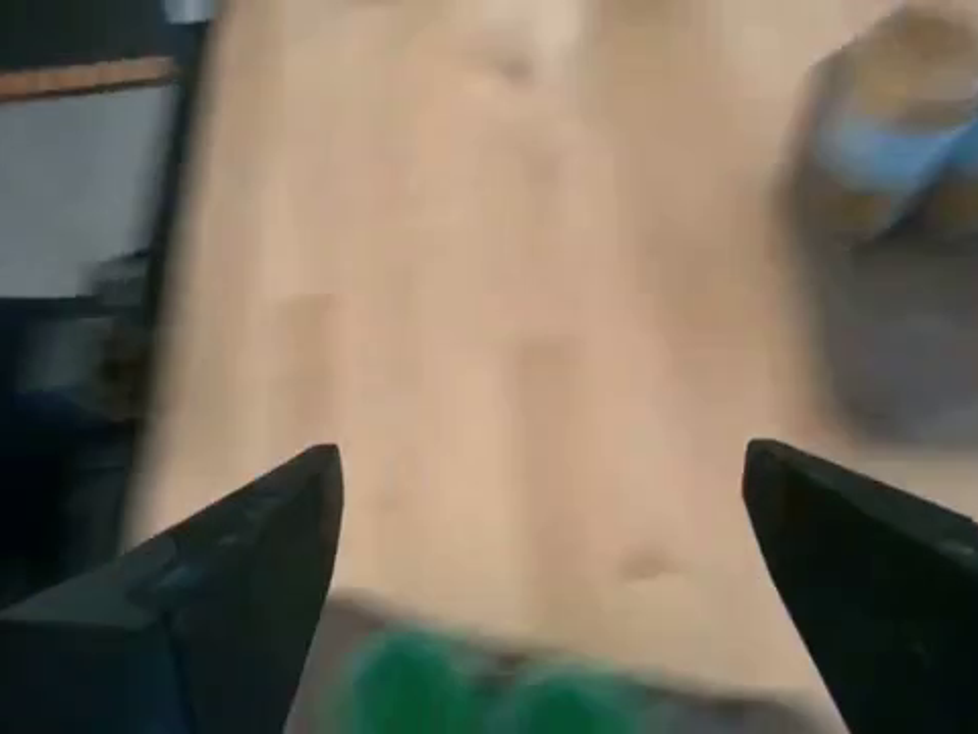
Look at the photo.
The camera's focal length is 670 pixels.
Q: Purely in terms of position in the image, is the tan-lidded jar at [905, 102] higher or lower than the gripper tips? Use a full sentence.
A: The tan-lidded jar at [905, 102] is higher in the image.
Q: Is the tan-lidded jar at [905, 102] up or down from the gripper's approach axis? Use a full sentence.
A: In the gripper frame, pointing straight at the tan-lidded jar at [905, 102] requires the gripper to move up.
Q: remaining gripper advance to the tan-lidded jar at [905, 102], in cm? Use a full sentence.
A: Along where the gripper points, the separation between its tips and the tan-lidded jar at [905, 102] is 22.7 cm.
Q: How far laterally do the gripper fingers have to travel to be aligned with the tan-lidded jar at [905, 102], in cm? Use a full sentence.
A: Measured left/right from the fingertips, the tan-lidded jar at [905, 102] sits 18.2 cm right.
